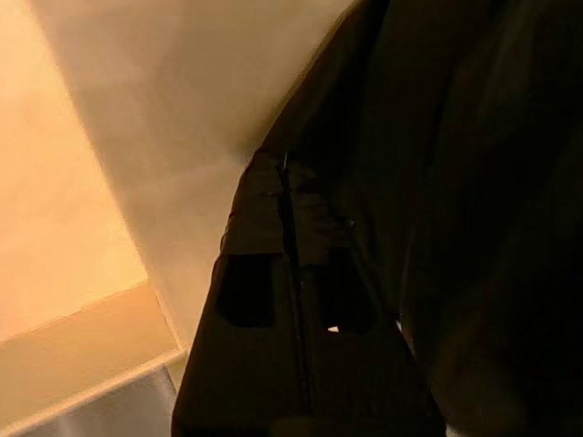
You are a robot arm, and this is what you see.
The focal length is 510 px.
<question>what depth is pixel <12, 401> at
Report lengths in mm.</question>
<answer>In this image, the depth of pixel <12, 401> is roughly 358 millimeters.</answer>
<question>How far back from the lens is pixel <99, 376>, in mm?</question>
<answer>Along the camera's viewing axis, pixel <99, 376> is 373 millimeters out.</answer>
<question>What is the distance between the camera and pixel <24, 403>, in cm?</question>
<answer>The camera sees pixel <24, 403> at a depth of 35.9 centimeters.</answer>
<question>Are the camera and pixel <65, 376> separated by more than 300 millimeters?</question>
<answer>yes</answer>
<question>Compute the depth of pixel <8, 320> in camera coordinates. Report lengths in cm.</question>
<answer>Pixel <8, 320> lies at roughly 35.7 centimeters from the camera.</answer>
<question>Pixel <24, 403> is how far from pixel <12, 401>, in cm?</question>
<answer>The estimated distance from pixel <24, 403> to pixel <12, 401> is 1.0 centimeters.</answer>
